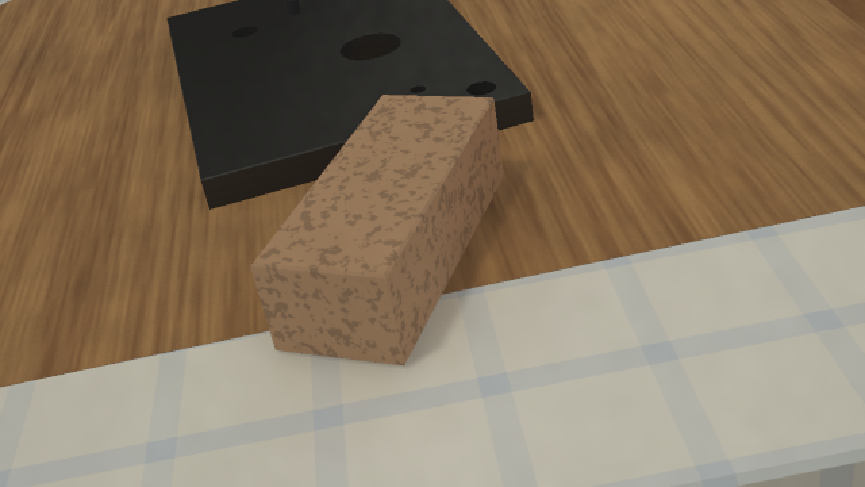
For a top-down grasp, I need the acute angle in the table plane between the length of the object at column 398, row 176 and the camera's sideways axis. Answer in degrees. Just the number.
71
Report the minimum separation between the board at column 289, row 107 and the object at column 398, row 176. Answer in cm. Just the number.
1.0
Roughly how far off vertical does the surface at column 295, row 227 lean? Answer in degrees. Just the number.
90
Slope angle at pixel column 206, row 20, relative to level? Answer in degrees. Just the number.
0
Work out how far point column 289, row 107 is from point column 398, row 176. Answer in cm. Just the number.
11.0
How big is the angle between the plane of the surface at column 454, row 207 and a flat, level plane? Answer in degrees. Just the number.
90
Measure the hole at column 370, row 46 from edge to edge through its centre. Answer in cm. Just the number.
2.6
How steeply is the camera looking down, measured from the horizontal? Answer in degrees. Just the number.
34
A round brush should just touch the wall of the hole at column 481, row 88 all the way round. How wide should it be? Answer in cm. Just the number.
1.1
